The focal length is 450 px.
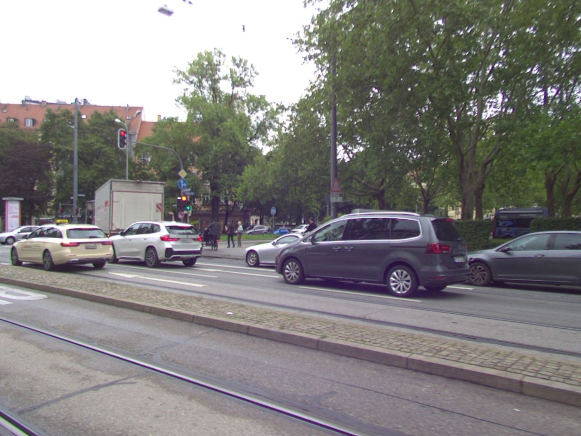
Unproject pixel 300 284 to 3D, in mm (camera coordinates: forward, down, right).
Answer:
(11154, 1588, 224)

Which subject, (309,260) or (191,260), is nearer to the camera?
(309,260)

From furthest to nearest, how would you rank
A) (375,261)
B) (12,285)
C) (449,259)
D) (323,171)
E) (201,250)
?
1. (323,171)
2. (201,250)
3. (12,285)
4. (375,261)
5. (449,259)

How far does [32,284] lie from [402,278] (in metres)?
8.13

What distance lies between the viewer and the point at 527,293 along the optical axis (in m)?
10.3

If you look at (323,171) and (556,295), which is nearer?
(556,295)

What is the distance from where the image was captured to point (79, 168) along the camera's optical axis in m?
52.1

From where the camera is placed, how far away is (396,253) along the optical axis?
9390mm

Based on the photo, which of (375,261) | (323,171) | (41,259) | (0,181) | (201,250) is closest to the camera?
(375,261)

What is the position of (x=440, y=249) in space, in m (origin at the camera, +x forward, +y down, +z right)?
(8.97, 0.61, 2.93)

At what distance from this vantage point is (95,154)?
2106 inches

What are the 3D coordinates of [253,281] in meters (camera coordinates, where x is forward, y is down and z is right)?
(12.03, 1.63, -0.99)

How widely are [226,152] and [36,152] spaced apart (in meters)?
21.9

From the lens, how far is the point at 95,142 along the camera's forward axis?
54.0 m

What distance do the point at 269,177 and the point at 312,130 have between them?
4405 millimetres

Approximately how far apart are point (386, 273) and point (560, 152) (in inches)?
342

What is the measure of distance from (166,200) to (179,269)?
7540 millimetres

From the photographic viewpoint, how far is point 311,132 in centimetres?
3523

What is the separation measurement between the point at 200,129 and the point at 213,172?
14325 mm

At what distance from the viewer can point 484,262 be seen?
1177cm

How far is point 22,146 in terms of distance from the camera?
174 feet

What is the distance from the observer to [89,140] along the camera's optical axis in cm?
5402

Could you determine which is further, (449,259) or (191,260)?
(191,260)
